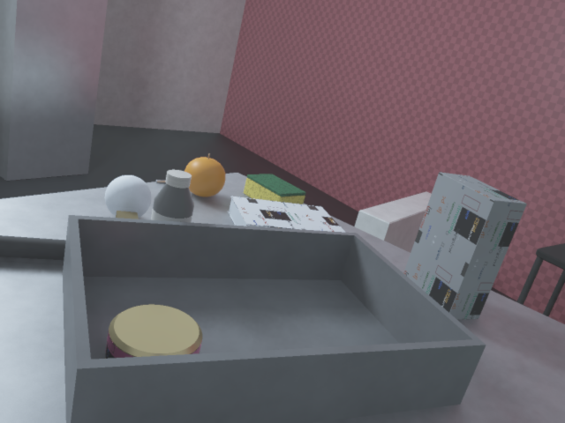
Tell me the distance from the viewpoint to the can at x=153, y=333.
It's about 461 millimeters away.
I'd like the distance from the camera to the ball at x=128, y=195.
Looks like 729 millimeters.
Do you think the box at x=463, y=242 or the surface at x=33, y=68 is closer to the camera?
It's the box at x=463, y=242.
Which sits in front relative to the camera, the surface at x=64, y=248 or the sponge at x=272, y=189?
The surface at x=64, y=248 is nearer.
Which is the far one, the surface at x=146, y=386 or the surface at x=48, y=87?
The more distant is the surface at x=48, y=87.
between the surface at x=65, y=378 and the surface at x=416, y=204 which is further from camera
Probably the surface at x=416, y=204.
